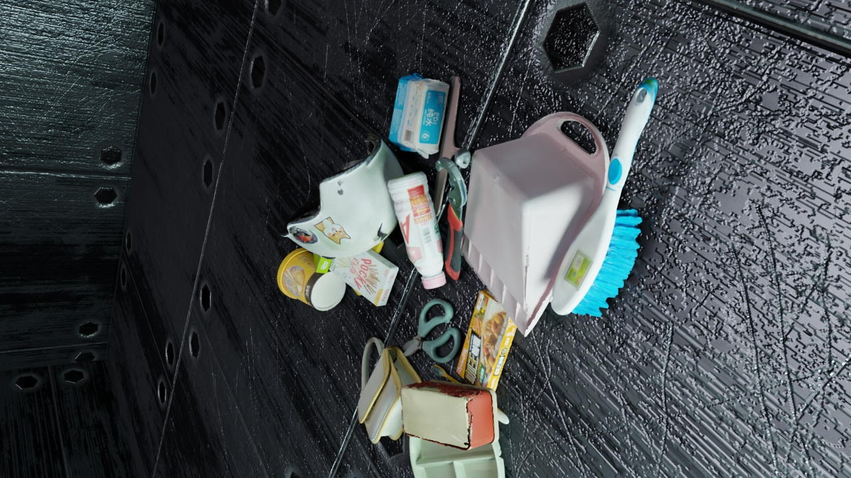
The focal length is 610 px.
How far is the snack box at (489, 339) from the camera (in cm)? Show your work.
Edge pixels: (494, 298), (468, 383)
Physical span ≈ 14.0 cm
Span in pixels = √((494 - 468)² + (383 - 298)²) = 89 px
Distance = focal length × physical span / span in pixels = 610 × 14.0 / 89 = 96.0 cm
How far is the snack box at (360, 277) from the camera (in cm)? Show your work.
Edge pixels: (334, 259), (388, 297)
Physical span ≈ 13.3 cm
Span in pixels = √((388 - 334)² + (297 - 259)²) = 66 px
Distance = focal length × physical span / span in pixels = 610 × 13.3 / 66 = 122.9 cm
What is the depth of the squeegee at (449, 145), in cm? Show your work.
Edge pixels: (459, 77), (436, 216)
Physical span ≈ 22.0 cm
Span in pixels = √((459 - 436)² + (216 - 77)²) = 141 px
Distance = focal length × physical span / span in pixels = 610 × 22.0 / 141 = 95.2 cm
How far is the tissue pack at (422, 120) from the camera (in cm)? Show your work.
Edge pixels: (417, 73), (403, 150)
Physical span ≈ 13.9 cm
Span in pixels = √((417 - 403)² + (150 - 73)²) = 78 px
Distance = focal length × physical span / span in pixels = 610 × 13.9 / 78 = 108.7 cm
